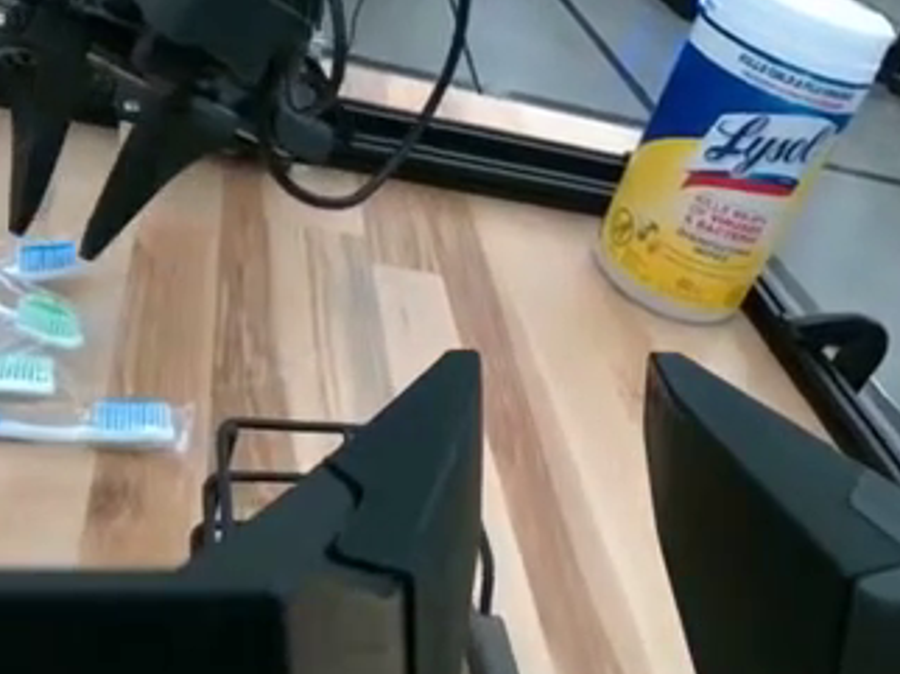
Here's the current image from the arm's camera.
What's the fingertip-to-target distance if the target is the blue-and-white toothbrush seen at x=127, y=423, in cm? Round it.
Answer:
31 centimetres
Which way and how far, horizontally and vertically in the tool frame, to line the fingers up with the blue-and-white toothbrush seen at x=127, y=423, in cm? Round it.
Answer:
left by 16 centimetres and down by 15 centimetres
